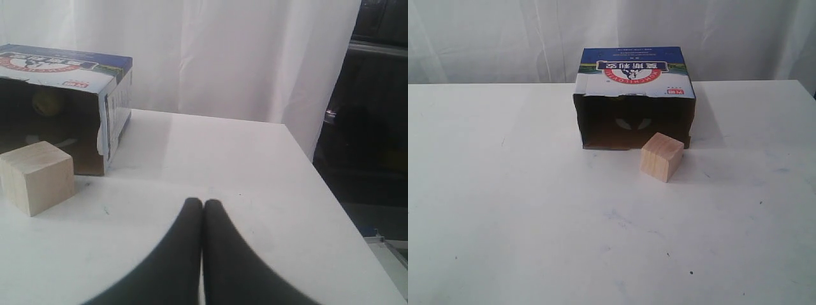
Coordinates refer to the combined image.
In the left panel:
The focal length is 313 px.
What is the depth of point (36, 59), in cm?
51.4
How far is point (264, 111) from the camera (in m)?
0.862
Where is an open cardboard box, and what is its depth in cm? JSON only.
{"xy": [116, 112], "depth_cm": 51.5}
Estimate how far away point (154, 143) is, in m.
0.592
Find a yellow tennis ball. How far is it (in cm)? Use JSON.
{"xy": [43, 102], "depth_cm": 60.5}
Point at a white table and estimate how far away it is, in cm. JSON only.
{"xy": [229, 152], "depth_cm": 59.1}
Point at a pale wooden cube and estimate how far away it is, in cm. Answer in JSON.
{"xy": [35, 175], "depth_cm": 36.6}
